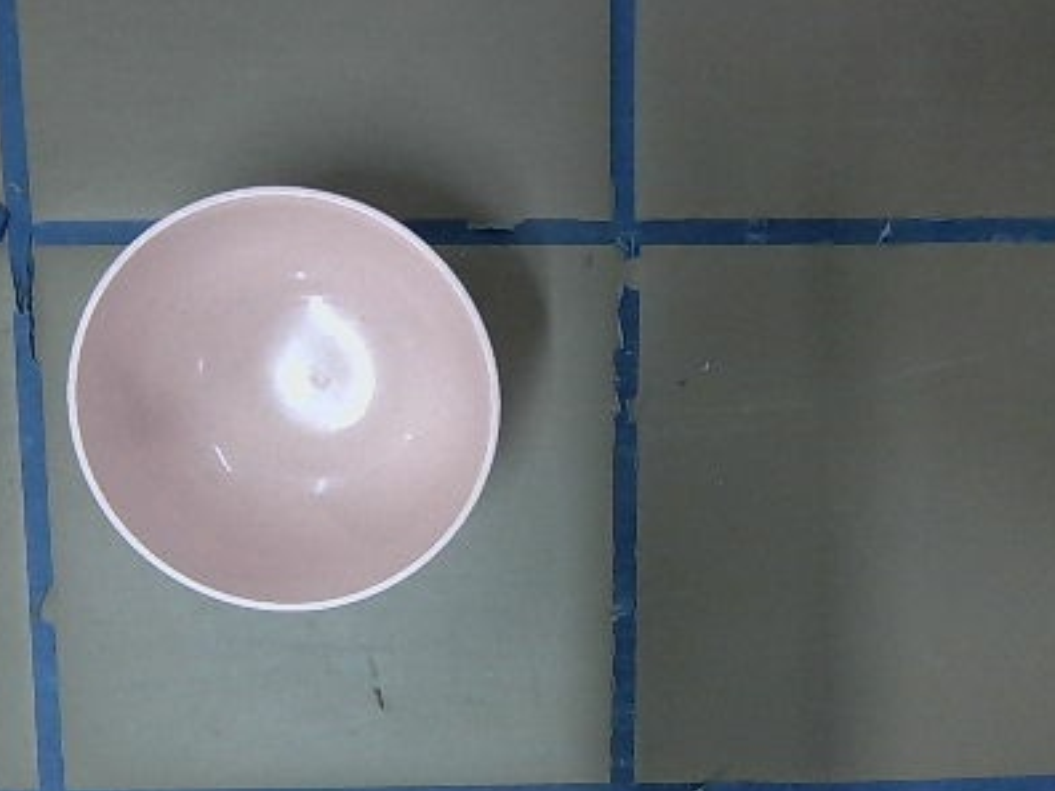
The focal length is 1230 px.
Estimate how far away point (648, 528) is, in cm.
51.0
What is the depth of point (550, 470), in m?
0.505
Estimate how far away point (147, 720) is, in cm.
51.6
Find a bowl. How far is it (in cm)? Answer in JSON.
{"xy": [281, 384], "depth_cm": 49.1}
